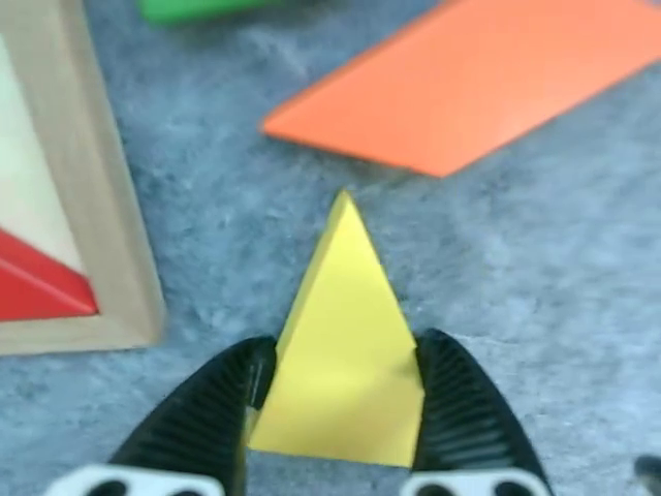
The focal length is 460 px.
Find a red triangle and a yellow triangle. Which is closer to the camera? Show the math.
Red triangle: pixel (39, 288), depth ≈ 9.1 cm
Yellow triangle: pixel (345, 395), depth ≈ 11.4 cm
Depths: 9.1 < 11.4
Closer to the camera: red triangle
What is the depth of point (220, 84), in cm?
8.2
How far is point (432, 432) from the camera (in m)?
0.09
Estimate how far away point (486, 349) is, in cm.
12.0
